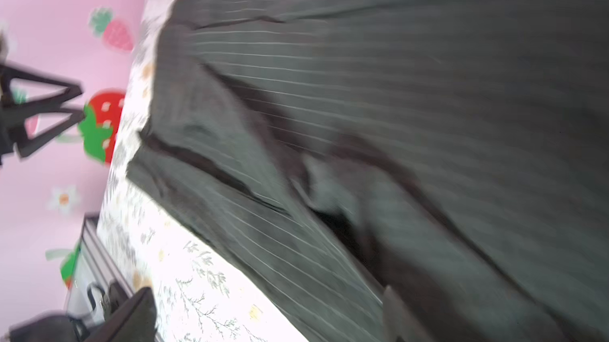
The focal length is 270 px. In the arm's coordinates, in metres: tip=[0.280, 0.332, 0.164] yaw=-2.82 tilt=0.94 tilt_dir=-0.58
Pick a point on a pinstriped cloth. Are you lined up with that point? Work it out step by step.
Pinstriped cloth: pixel (432, 54)
Where the gripper would land if lowered vertically: (388, 256)
Gap right in the picture ≈ 0.045 m
Gap up in the picture ≈ 0.137 m
Picture right, in the arm's axes = (cos(yaw), sin(yaw)) = (cos(-2.82), sin(-2.82)) = (-0.949, -0.316)
Picture up, in the arm's axes = (-sin(yaw), cos(yaw)) = (0.316, -0.949)
Move = gap right × picture right + gap up × picture up = 0.045 × (-0.949, -0.316) + 0.137 × (0.316, -0.949) = (0.001, -0.144) m
Target = tip + move = (0.280, 0.332) + (0.001, -0.144) = (0.281, 0.188) m
Length of the move = √(0.001² + (-0.144)²) = 0.144 m
Lined up (within 0.02 m)? 0.144 ≥ 0.02, so no
